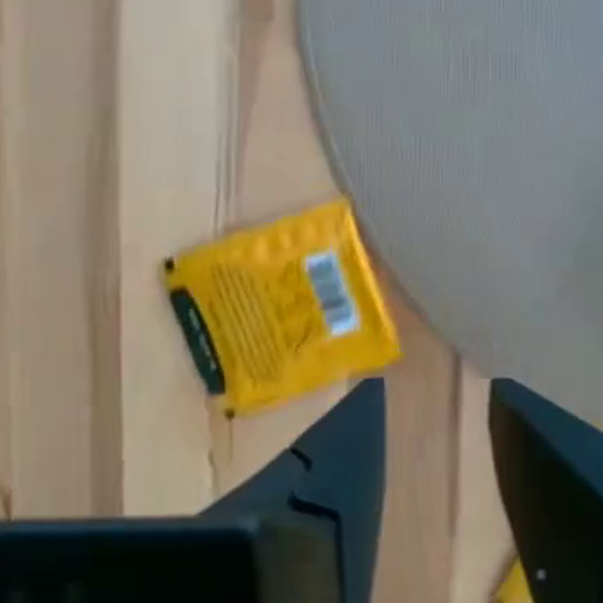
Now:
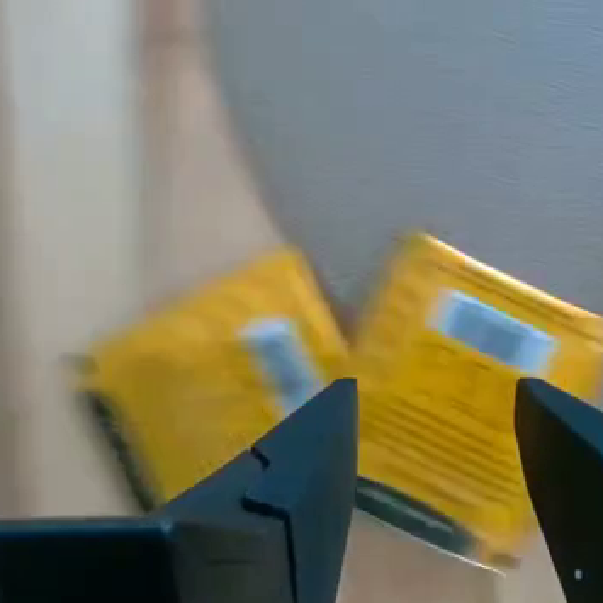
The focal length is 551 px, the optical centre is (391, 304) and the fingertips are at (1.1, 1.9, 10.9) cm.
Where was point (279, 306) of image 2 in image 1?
[334, 242]
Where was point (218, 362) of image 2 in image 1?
[281, 278]
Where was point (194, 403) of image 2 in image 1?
[260, 305]
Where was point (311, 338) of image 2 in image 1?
[352, 270]
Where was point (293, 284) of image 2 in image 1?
[346, 228]
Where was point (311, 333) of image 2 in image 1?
[353, 266]
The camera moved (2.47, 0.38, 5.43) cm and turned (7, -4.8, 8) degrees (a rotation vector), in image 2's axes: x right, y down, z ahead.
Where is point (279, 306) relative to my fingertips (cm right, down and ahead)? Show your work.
Same point in image 1: (334, 242)
Lens distortion: small
With the camera's turn undone = (334, 242) rotated by (-7, 4.8, -8) degrees = (377, 315)
Shift in x = 377 - 279 = 98 px
Pixels from centre = 377 - 391 = -14 px
Depth = (focal length * move right - pixels from centre * move ahead) / shift = (551 * 2.47 - (-14) * 5.43) / 98 = (1360.97 - (-76.02)) / 98 = 1436.99 / 98 = 14.7 cm
Right of the camera = (x - centre x) * depth / focal length = (279 - 391) * 14.7 / 551 = -3.0 cm
Down from the camera = (y - centre y) * depth / focal length = (306 - 304) * 14.7 / 551 = 0.1 cm
From the fingertips = (right, down, depth) - fingertips = (-3.0, 0.1, 14.7) - (1.1, 1.9, 10.9) = (-4.1, -1.8, 3.8) cm
Would the fingertips close on that exact spot? no
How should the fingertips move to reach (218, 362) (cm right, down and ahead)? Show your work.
Same point in image 1: (281, 278)
Lens distortion: small
With the camera's turn undone = (281, 278) rotated by (-7, 4.8, -8) degrees = (330, 357)
Shift in x = 330 - 218 = 112 px
Pixels from centre = 330 - 391 = -61 px
Depth = (focal length * move right - pixels from centre * move ahead) / shift = (551 * 2.47 - (-61) * 5.43) / 112 = (1360.97 - (-331.23)) / 112 = 1692.2 / 112 = 15.1 cm
Right of the camera = (x - centre x) * depth / focal length = (218 - 391) * 15.1 / 551 = -4.7 cm
Down from the camera = (y - centre y) * depth / focal length = (362 - 304) * 15.1 / 551 = 1.6 cm
From the fingertips = (right, down, depth) - fingertips = (-4.7, 1.6, 15.1) - (1.1, 1.9, 10.9) = (-5.8, -0.3, 4.2) cm
Would the fingertips close on that exact spot? no
